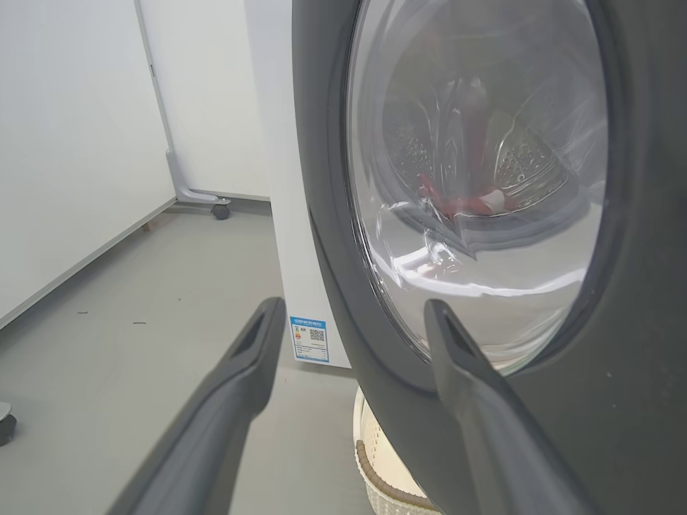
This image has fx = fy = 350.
Checking: how far is the grey floor at <139, 371> from my camera right now in cm?
Estimated at 55.9 cm.

Does pixel <35, 474> lie farther from the camera than pixel <129, 420>? (Y/N)
N

The grey floor at <139, 371> to pixel <322, 471>, how far in cm?
It's about 33.1 cm.

Pixel <194, 365> vs pixel <294, 197>, which is nearer the lens?
Going with pixel <294, 197>.

How far is pixel <78, 425> from where the picture was taken in cm?
I'd estimate 47.2 cm.

How far do you reckon pixel <129, 420> is from pixel <294, 197> in cm?
That's roughly 39.7 cm.

